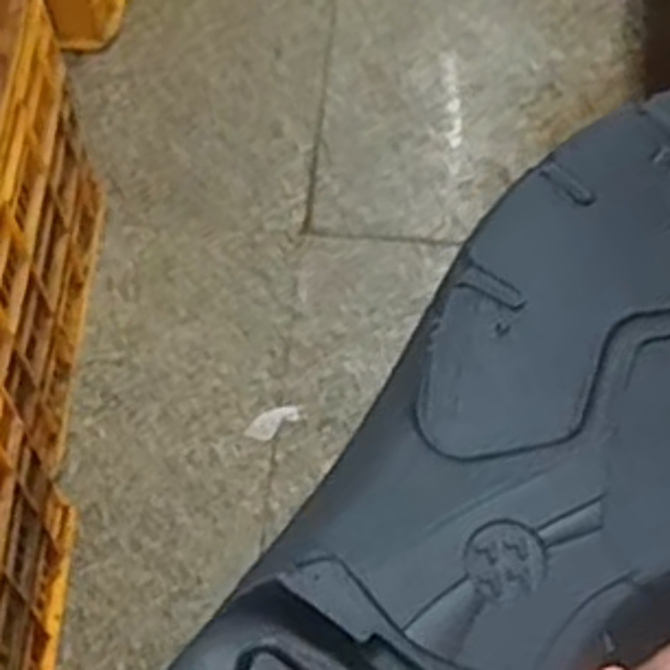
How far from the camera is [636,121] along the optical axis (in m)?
0.300

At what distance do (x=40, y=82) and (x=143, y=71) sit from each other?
41.8 cm

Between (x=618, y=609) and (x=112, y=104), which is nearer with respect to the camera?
(x=618, y=609)

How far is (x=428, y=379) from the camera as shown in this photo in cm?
26.9

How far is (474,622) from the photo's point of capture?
250mm

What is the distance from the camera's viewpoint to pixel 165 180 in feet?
5.729

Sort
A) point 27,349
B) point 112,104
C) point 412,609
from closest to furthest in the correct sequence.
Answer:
point 412,609 → point 27,349 → point 112,104

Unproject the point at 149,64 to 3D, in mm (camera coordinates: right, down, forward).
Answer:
(-268, -387, 1846)

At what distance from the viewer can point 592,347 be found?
0.276m

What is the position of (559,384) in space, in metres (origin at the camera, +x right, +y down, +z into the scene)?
(0.049, 0.011, 0.271)

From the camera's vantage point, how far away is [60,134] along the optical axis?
4.945ft

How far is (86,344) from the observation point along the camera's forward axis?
5.211 ft

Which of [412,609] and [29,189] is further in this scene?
[29,189]

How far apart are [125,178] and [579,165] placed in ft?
4.908

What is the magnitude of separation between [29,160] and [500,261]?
3.923 feet

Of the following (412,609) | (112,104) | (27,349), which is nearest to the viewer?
(412,609)

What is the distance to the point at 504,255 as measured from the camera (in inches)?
11.06

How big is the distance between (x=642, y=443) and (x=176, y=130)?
158.7 cm

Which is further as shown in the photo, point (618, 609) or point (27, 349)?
point (27, 349)

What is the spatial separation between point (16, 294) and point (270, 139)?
0.559 meters

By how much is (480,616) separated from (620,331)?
72mm

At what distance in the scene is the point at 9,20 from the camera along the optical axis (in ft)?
4.385

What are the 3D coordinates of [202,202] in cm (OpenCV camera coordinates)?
(-18.2, -17.9, 173.0)
